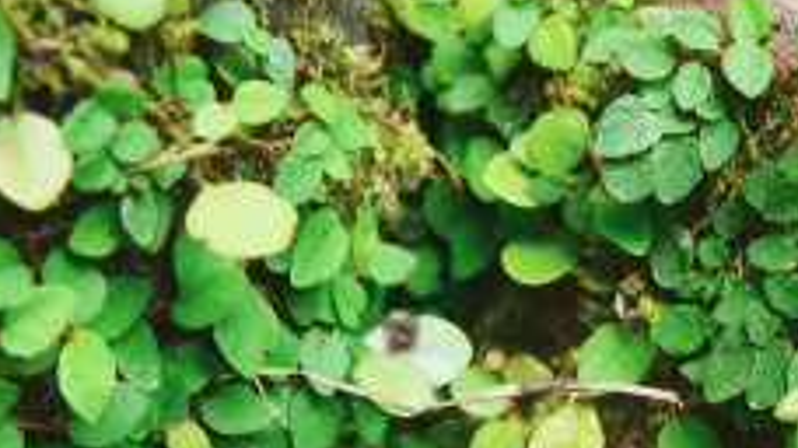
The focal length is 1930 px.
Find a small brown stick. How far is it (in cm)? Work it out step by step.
Position in the image: (481, 393)
Edge pixels: (260, 376), (677, 397)
Span in the image = √((677 − 260)² + (397 − 376)²) = 418 px
Physical span ≈ 8.8 cm
Depth = focal length × physical span ÷ span in the image = 1930 × 8.8 ÷ 418 = 40.6 cm
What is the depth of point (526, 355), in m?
0.43
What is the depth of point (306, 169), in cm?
37.2
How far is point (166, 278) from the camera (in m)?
0.37
